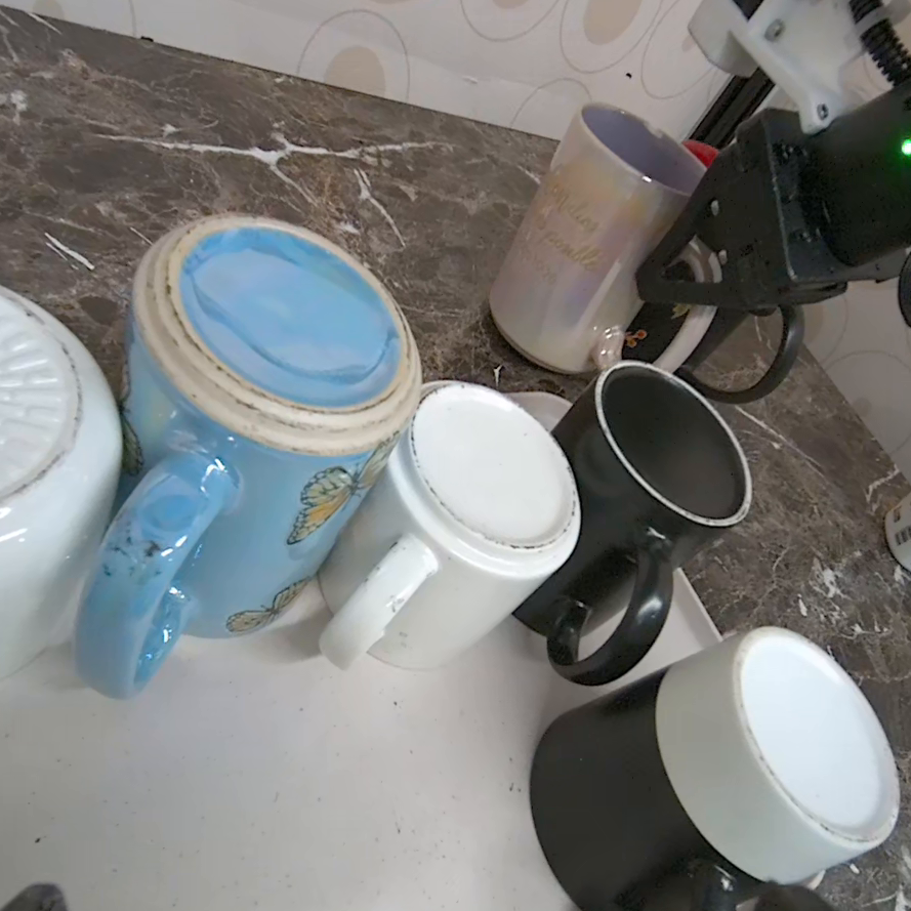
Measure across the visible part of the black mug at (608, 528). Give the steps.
True size ≈ 12.1 cm
Edge pixels: (536, 630), (701, 397)
Apparent size = √((701 - 536)² + (630 - 397)²) = 286 px
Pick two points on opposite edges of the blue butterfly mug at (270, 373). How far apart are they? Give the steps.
True size ≈ 13.2 cm
Edge pixels: (226, 636), (295, 226)
Apparent size = √((295 - 226)² + (636 - 226)²) = 416 px
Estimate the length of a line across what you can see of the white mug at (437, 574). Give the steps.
True size ≈ 10.7 cm
Edge pixels: (387, 662), (530, 416)
Apparent size = √((530 - 387)² + (662 - 416)²) = 285 px
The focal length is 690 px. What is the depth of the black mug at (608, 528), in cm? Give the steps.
Depth = focal length × true size / apparent size = 690 × 12.1 / 286 = 29.2 cm
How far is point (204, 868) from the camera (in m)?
0.218
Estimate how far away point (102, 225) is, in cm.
34.3
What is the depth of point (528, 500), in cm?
24.8
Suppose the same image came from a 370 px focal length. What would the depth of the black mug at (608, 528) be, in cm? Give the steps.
Depth = focal length × true size / apparent size = 370 × 12.1 / 286 = 15.7 cm
